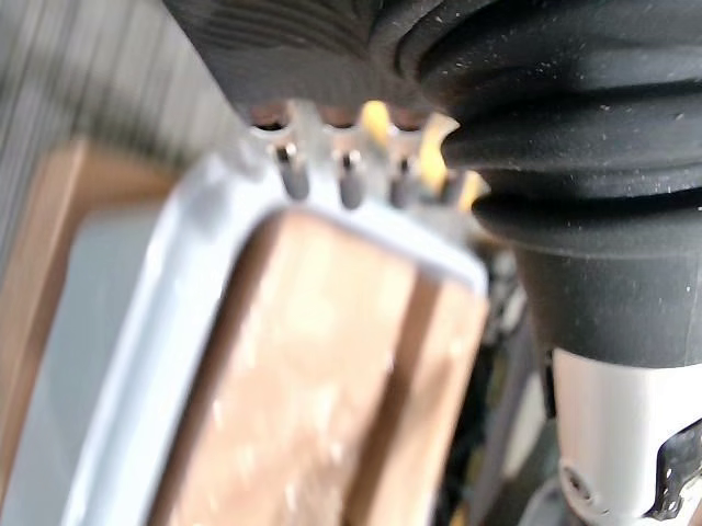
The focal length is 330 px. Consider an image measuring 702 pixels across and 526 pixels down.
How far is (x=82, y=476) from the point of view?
11.3 cm

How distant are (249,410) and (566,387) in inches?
4.66

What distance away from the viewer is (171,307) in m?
0.120

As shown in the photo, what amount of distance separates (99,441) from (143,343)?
36mm

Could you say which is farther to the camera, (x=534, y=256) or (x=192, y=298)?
(x=192, y=298)

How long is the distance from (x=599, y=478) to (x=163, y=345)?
13.6cm

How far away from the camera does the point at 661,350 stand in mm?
61

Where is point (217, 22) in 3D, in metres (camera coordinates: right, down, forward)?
(-0.030, -0.052, 0.069)

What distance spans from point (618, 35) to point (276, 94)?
0.253 feet

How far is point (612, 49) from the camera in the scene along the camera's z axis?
0.143ft

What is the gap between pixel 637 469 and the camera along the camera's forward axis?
74 millimetres

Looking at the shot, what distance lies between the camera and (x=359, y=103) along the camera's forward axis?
0.092m

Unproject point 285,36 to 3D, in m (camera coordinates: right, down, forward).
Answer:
(-0.016, -0.051, 0.071)

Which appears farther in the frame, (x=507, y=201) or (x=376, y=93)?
(x=376, y=93)

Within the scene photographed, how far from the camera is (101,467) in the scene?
4.50 inches

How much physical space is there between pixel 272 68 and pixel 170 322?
0.091m

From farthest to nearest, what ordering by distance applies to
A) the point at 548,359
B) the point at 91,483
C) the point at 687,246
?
the point at 91,483
the point at 548,359
the point at 687,246

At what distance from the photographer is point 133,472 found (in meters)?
0.116

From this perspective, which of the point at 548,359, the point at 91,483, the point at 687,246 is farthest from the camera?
the point at 91,483

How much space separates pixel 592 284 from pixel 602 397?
1.06 inches

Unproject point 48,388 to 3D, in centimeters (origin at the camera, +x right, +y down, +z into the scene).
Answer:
(-14.0, 5.1, 14.8)

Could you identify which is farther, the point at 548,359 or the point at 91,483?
the point at 91,483

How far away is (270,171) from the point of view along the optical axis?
0.137 m
